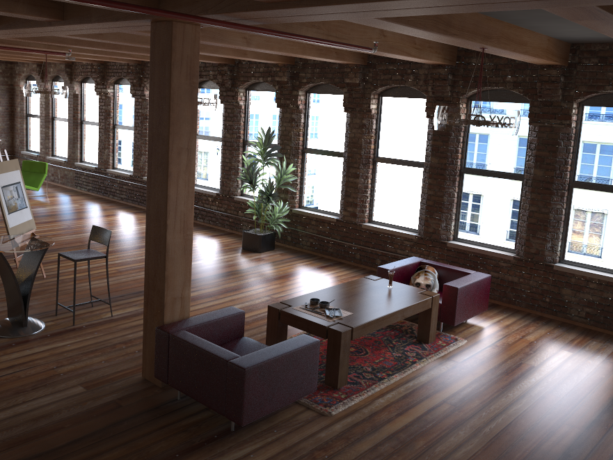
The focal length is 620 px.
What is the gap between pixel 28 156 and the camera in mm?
16823

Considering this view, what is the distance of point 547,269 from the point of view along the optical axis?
7.90 metres

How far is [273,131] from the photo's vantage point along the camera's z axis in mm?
9912

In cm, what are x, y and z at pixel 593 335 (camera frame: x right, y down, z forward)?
(337, 123, 744)

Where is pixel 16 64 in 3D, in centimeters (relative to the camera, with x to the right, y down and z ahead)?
(-806, -459, 1667)

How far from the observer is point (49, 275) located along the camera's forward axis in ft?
27.1

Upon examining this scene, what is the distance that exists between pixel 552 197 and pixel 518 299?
55.8 inches

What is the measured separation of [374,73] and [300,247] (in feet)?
10.5

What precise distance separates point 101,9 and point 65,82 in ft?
35.6

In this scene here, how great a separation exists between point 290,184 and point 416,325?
13.5 ft

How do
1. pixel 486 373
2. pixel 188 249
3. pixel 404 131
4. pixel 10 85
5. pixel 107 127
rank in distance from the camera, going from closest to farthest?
pixel 188 249 → pixel 486 373 → pixel 404 131 → pixel 107 127 → pixel 10 85

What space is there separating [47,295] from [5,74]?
11.8 m

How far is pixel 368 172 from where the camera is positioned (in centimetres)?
957

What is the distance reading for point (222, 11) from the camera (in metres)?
4.19

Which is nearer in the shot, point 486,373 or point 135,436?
point 135,436

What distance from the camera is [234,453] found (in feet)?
14.7

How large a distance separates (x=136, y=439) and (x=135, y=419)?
28 cm

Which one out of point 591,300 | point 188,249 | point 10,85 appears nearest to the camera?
point 188,249

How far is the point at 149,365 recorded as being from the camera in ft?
17.9

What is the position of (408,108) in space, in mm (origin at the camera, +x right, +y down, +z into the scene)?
(1521, -1813, 9120)

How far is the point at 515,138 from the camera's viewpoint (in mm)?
8140

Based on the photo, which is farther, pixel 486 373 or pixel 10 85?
pixel 10 85

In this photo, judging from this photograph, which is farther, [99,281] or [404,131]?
[404,131]
